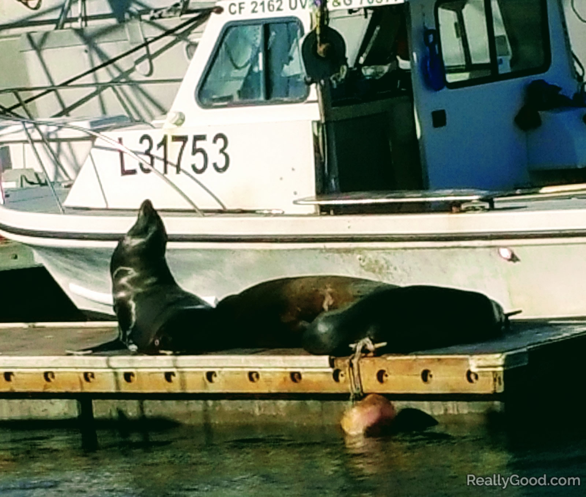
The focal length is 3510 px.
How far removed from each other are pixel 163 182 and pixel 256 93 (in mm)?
903

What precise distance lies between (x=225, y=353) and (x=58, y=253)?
10.4 feet

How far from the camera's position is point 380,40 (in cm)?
2041

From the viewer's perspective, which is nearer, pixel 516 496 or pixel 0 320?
pixel 516 496

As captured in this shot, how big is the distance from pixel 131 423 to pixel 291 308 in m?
1.16

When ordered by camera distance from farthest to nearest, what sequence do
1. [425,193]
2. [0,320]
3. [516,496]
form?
[0,320] → [425,193] → [516,496]

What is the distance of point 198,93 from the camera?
20.6m

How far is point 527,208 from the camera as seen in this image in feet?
60.7

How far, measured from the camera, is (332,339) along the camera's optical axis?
58.6ft

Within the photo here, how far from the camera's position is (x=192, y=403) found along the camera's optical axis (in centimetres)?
1875

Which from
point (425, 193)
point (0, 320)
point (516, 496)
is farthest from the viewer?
point (0, 320)

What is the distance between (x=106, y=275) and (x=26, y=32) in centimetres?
1603

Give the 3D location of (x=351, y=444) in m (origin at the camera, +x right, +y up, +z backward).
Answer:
(0.29, -0.98, -17.58)

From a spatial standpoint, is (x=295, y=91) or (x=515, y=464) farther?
(x=295, y=91)

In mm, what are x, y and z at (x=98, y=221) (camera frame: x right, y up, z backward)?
(-1146, 160, -20687)

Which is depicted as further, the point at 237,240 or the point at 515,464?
the point at 237,240

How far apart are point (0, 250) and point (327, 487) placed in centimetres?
982

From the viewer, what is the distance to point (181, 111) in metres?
20.7

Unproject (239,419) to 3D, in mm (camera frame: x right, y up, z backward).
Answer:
(-285, -908, -18625)

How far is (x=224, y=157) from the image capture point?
20.3 m

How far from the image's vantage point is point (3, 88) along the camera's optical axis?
117 feet

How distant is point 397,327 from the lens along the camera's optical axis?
58.5ft

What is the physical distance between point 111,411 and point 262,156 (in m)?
1.83
